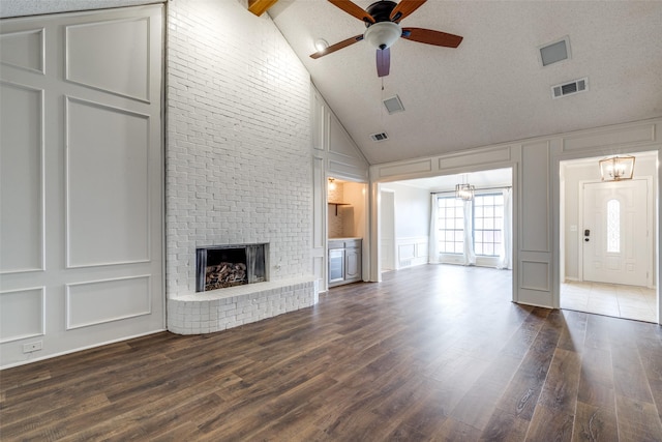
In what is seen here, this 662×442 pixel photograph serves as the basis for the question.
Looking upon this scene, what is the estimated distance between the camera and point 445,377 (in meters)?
2.52

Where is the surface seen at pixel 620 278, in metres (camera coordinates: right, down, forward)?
(5.91, 1.18, 6.14)

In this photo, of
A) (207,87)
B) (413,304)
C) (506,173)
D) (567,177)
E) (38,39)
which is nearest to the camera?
(38,39)

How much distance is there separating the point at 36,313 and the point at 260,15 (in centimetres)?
459

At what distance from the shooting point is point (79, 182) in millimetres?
3057

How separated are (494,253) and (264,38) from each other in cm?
852

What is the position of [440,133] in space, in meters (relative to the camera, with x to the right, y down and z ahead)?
(1.92, -1.55, 5.28)

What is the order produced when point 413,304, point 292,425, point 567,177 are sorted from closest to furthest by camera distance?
point 292,425 → point 413,304 → point 567,177

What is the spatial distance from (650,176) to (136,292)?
887 cm

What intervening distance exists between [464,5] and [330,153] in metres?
3.04

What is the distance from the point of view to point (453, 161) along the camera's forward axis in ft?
18.3

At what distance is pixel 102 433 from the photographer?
1.84m

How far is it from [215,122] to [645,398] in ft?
16.6

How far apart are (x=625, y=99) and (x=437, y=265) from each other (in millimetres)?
6525

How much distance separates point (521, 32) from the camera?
3486 millimetres

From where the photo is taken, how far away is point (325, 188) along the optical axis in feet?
18.5

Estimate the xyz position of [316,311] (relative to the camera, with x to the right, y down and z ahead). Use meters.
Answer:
(-0.22, 1.34, 4.46)

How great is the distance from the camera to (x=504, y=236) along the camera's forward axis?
8914mm

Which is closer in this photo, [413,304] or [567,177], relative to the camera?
[413,304]

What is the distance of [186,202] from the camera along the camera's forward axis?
12.3 ft

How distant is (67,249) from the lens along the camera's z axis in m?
2.98

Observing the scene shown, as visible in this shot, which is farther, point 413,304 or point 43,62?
point 413,304

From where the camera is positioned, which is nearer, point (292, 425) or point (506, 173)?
point (292, 425)
